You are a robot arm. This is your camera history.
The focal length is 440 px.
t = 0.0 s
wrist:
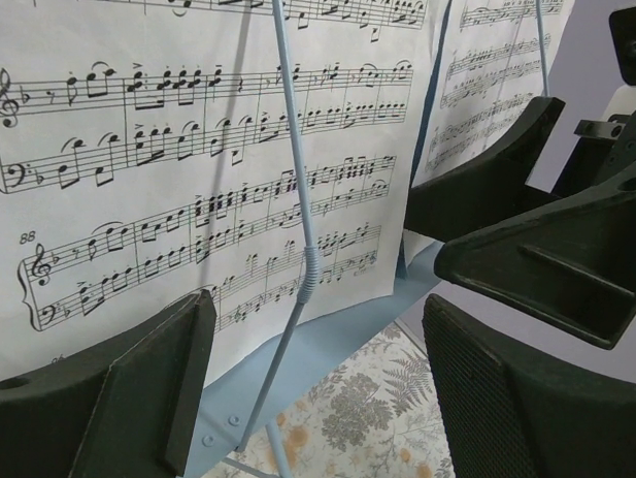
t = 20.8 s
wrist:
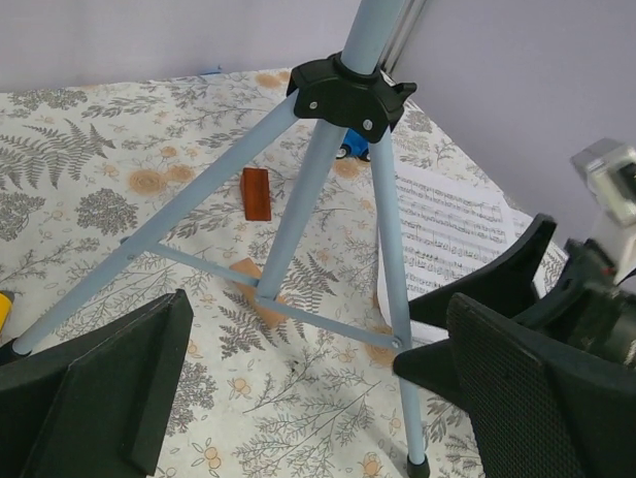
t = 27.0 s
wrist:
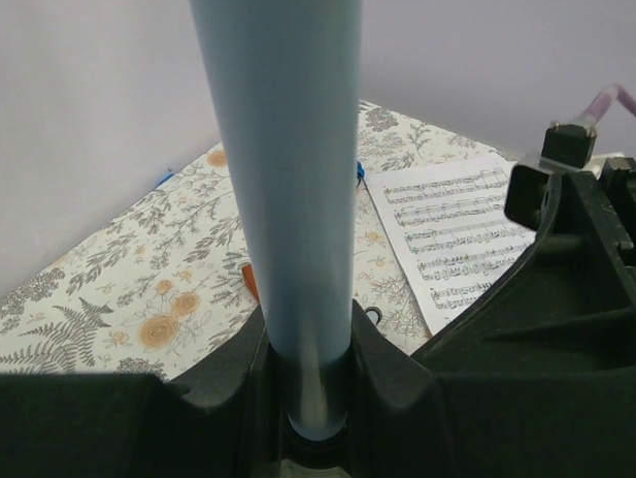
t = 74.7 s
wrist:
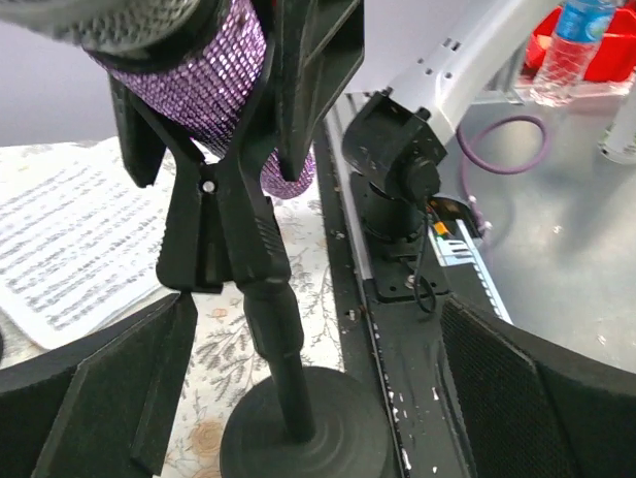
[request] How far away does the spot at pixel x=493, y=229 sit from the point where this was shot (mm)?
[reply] about 497 mm
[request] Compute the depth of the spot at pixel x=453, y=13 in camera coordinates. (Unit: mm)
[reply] about 653 mm
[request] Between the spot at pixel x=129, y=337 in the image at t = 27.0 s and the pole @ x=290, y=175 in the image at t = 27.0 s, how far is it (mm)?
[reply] about 464 mm
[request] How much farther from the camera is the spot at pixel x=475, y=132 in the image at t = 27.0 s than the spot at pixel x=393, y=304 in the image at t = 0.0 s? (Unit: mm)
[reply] 471 mm
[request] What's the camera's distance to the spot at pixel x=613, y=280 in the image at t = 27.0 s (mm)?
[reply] about 148 mm
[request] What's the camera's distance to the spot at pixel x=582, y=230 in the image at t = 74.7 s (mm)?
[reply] about 494 mm
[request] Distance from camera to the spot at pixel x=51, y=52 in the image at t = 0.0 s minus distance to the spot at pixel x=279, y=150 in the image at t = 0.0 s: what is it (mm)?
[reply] about -72 mm
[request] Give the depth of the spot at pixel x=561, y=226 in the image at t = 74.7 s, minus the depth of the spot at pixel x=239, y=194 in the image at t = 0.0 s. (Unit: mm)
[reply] 333 mm
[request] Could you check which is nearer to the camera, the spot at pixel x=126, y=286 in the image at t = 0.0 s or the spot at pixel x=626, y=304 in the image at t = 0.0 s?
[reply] the spot at pixel x=126, y=286 in the image at t = 0.0 s
